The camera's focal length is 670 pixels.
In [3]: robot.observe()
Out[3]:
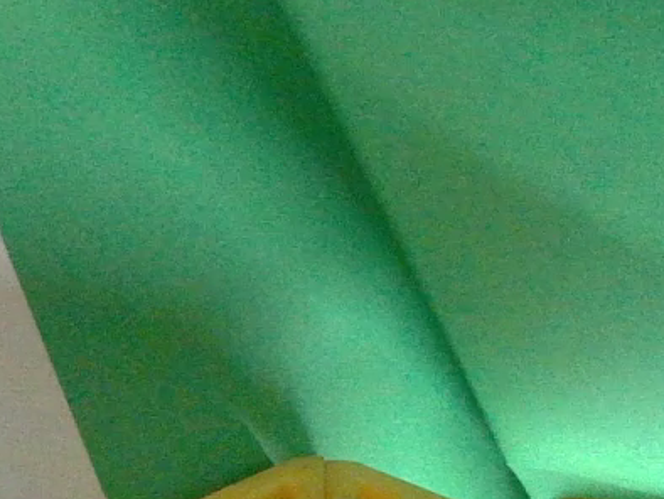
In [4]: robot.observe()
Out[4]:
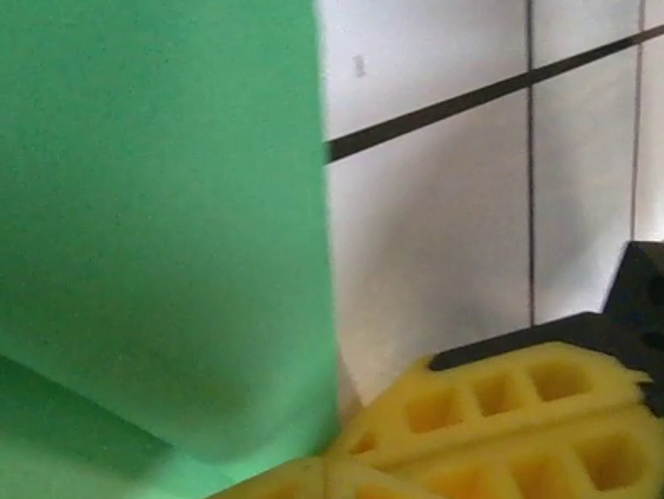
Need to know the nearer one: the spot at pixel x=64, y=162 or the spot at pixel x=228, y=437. The spot at pixel x=64, y=162.
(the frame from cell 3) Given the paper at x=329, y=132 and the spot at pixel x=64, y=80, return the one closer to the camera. The spot at pixel x=64, y=80.
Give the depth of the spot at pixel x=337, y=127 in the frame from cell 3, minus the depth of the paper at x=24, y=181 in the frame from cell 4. 21 mm.
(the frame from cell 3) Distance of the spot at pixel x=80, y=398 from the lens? Roughly 71 mm.
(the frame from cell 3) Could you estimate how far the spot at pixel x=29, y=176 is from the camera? Roughly 66 mm.
